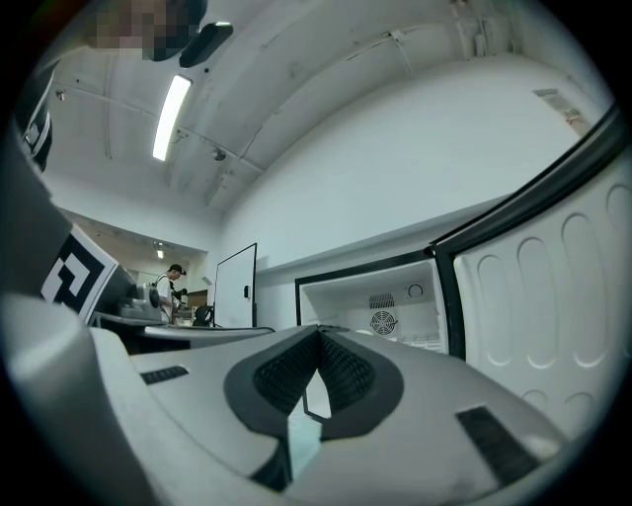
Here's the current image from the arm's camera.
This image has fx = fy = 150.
**30cm — is the spot at [402, 206] closer than that to the camera? (yes/no)**
No.

**400cm — is the spot at [284, 152] closer than that to the camera? (yes/no)**
Yes.

**96cm — is the spot at [399, 203] closer than that to the camera? (yes/no)**
Yes.

**470cm — is the spot at [235, 219] closer than that to the camera? (yes/no)**
Yes.

**300cm — is the spot at [346, 175] closer than that to the camera? (yes/no)**
Yes.

**70cm — is the spot at [423, 299] closer than that to the camera? (yes/no)**
Yes.

